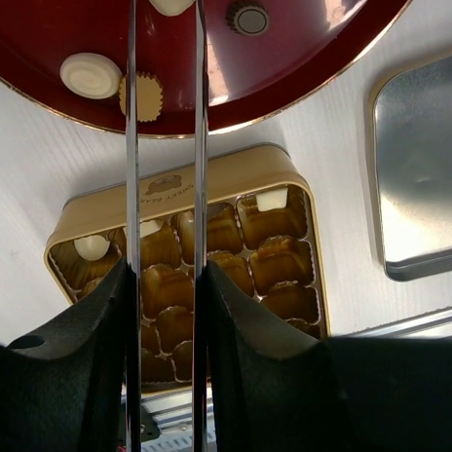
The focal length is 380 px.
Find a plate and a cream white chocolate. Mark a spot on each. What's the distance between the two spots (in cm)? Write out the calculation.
Plate: pixel (19, 30), depth ≈ 22.9 cm
Cream white chocolate: pixel (275, 199), depth ≈ 25.1 cm
Gap in the image plane ≈ 18.9 cm
Depth gap = 25.1 - 22.9 = 2.2 cm
Straight-line distance = √(gap in the image plane² + depth gap²) = √(18.9² + 2.2²) = 19.0 cm
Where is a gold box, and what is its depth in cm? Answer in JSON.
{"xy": [259, 261], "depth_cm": 30.0}
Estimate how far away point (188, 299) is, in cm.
29.7
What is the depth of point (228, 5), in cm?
22.3
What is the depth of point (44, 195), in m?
0.295
